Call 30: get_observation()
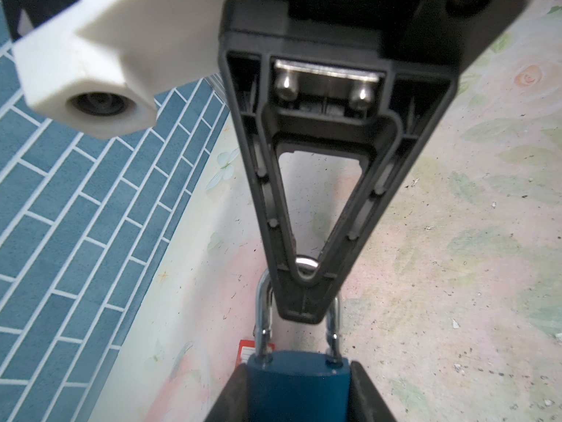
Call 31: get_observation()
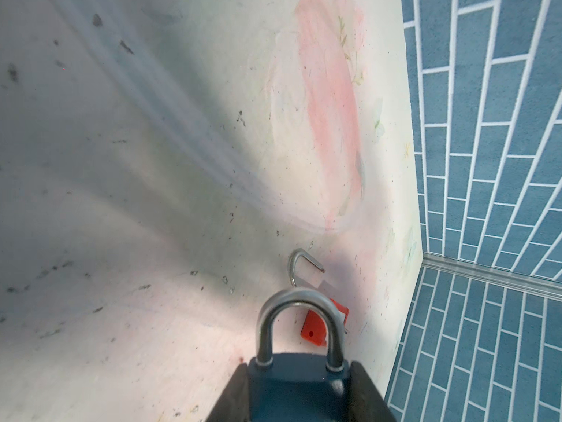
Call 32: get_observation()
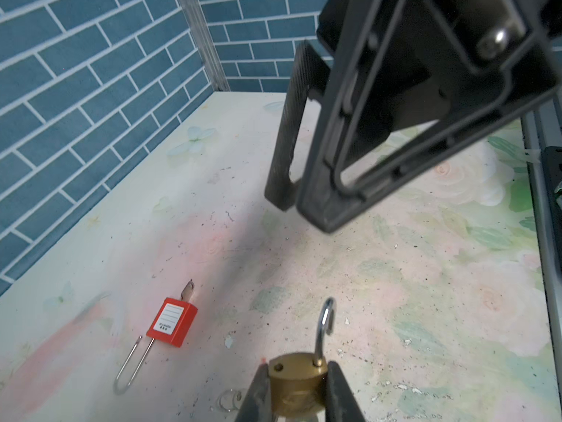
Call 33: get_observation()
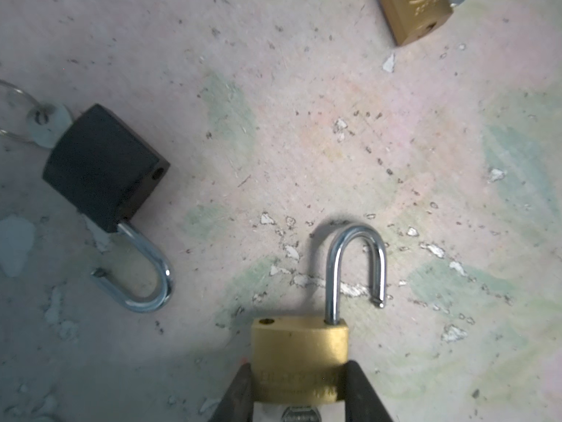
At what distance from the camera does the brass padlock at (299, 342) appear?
8.3 centimeters
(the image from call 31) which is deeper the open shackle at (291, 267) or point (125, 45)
The open shackle at (291, 267)
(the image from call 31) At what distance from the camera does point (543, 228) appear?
46.4 centimeters
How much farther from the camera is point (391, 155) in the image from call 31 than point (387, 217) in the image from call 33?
23.7 centimeters
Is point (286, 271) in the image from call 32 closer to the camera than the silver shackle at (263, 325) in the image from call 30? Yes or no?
No
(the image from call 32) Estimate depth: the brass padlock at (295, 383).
7.9 centimeters
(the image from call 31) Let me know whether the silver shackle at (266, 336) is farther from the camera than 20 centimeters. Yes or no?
No
